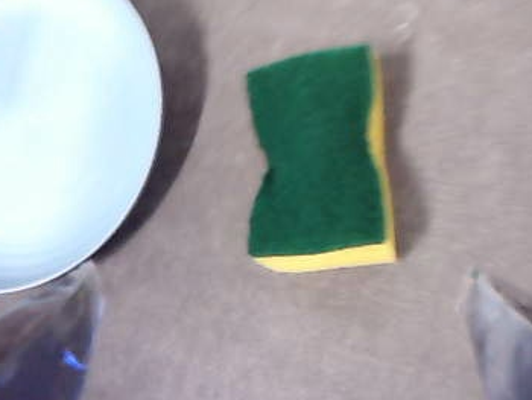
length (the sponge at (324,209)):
10.4 cm
